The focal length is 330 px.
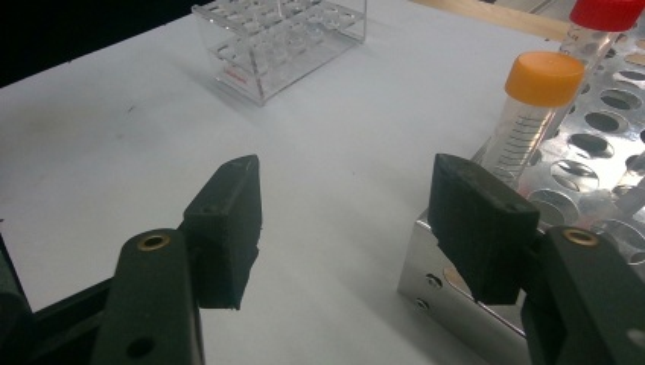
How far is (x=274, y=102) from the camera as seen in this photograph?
1.035ft

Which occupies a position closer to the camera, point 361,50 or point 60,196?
point 60,196

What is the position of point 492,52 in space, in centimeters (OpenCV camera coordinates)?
(18.0, -13.8, 34.8)

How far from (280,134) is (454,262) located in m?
0.219

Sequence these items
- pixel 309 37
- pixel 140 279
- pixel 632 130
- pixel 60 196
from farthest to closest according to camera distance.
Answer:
pixel 309 37, pixel 60 196, pixel 632 130, pixel 140 279

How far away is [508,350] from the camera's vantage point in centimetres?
14.5

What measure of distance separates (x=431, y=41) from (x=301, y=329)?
13.10 inches

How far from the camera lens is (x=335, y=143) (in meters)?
0.275

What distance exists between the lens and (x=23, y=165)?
28.2cm

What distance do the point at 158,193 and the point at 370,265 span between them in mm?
166

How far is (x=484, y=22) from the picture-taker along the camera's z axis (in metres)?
0.393

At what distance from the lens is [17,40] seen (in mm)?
399

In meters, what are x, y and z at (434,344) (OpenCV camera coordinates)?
(0.059, 0.085, 0.172)

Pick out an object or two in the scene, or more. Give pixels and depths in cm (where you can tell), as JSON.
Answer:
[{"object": "clear rack", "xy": [282, 41]}, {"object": "metal rack", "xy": [609, 114], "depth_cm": 16.8}]

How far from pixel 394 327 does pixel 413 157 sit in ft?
0.430

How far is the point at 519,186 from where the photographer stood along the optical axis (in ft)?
0.470

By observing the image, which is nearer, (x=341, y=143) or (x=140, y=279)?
(x=140, y=279)

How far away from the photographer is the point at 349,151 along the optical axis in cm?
26.8
